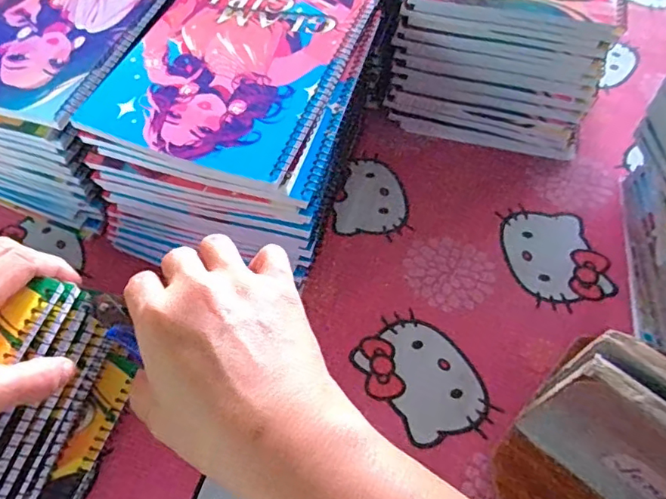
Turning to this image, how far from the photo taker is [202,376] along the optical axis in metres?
0.200

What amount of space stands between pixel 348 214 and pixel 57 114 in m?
0.237

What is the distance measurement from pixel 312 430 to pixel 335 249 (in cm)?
24.3

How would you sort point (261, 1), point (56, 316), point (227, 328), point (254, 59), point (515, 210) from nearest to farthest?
point (227, 328)
point (56, 316)
point (254, 59)
point (261, 1)
point (515, 210)

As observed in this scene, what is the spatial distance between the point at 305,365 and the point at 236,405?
34 millimetres

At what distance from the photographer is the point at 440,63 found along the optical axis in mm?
445

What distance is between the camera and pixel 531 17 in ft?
1.314

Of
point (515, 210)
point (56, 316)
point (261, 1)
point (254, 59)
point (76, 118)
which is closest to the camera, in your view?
point (56, 316)

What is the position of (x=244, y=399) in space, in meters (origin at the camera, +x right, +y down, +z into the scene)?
(-0.033, 0.055, 0.195)

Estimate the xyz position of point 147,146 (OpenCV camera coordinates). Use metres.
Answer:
(-0.118, -0.066, 0.321)

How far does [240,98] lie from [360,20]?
0.117 meters

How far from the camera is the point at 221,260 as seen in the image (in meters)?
0.242

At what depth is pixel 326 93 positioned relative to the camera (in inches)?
13.70

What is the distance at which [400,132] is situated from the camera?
0.487 metres

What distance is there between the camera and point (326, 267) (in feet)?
1.365

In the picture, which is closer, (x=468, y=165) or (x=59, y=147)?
(x=59, y=147)

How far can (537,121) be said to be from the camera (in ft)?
1.502

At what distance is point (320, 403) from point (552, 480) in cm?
21.3

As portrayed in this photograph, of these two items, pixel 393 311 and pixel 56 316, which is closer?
pixel 56 316

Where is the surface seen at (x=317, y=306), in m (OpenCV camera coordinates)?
(-0.012, 0.042, 0.400)

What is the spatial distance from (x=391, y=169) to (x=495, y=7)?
150mm

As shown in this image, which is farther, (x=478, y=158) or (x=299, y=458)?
(x=478, y=158)

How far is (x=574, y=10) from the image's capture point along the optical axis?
1.285 feet
